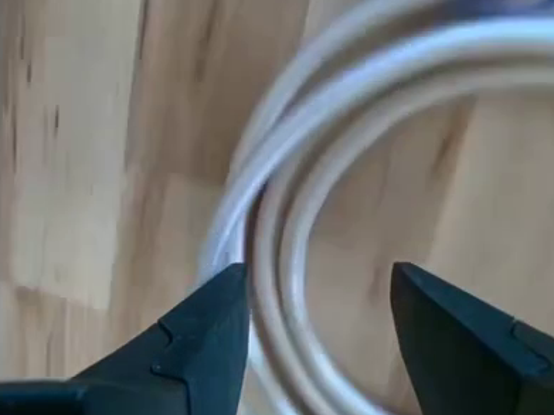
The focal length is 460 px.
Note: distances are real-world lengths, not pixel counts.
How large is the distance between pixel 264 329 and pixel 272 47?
0.077 meters

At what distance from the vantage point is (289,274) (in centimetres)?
12.4

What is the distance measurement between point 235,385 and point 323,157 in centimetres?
5.8

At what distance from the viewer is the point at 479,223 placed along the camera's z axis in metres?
0.115

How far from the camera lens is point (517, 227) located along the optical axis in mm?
113

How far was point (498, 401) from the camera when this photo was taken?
63 mm

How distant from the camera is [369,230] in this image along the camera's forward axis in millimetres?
121

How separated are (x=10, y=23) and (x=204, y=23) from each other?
0.194 ft

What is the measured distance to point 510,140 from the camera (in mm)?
108

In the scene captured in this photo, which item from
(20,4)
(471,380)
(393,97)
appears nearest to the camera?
(471,380)

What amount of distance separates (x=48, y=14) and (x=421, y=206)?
0.115m

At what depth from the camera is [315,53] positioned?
11.1 cm

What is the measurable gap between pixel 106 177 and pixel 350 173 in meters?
0.071

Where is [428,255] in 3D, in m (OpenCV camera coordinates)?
(0.040, 0.013, 0.119)

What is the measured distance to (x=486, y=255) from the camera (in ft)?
0.381

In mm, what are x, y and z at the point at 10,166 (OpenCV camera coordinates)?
(-82, -13, 142)

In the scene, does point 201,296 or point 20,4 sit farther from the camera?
point 20,4

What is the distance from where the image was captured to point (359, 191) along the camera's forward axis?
0.392 feet

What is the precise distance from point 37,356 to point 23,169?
0.065m

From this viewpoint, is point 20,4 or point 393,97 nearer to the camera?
point 393,97

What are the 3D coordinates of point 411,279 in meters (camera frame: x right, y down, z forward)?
(0.027, 0.015, 0.093)

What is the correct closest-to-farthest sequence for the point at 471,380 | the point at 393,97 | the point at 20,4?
the point at 471,380, the point at 393,97, the point at 20,4

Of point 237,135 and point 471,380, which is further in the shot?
point 237,135
